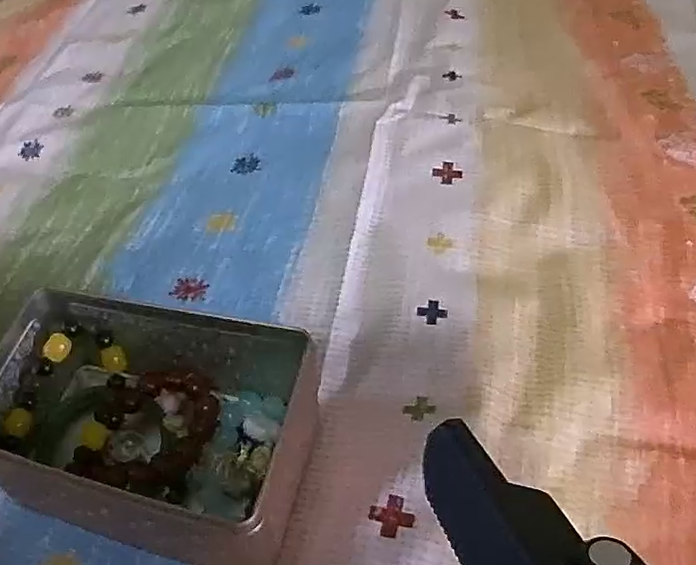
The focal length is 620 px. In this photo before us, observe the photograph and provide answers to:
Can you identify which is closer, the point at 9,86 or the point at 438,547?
the point at 438,547

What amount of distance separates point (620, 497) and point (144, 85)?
1.586 feet

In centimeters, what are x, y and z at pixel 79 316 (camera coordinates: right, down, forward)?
(-13.1, 1.7, 28.1)

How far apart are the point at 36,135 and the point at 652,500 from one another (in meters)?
0.517

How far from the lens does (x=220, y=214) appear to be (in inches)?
15.57

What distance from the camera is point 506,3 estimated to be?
56.1 cm

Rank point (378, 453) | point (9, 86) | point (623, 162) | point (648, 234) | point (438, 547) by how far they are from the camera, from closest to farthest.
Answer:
point (438, 547)
point (378, 453)
point (648, 234)
point (623, 162)
point (9, 86)

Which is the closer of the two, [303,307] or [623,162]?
[303,307]

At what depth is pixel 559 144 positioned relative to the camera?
41.7 centimetres

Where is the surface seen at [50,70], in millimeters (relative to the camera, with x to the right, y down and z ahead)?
(-289, -216, 534)

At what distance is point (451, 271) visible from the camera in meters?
0.355

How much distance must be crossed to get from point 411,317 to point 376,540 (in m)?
0.125

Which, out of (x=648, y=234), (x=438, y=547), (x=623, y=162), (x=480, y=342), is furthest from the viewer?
(x=623, y=162)

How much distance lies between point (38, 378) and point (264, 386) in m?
0.114

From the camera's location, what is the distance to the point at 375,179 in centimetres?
40.3

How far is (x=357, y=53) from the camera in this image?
50.8 centimetres

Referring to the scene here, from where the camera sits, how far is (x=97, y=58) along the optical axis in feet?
1.767

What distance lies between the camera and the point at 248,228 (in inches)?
15.20

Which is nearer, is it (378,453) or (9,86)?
(378,453)

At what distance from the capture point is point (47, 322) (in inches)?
10.91

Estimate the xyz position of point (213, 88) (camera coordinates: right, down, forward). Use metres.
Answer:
(-0.109, -0.165, 0.492)

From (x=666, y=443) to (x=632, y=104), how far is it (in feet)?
0.957

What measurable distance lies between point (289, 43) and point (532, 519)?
514 mm
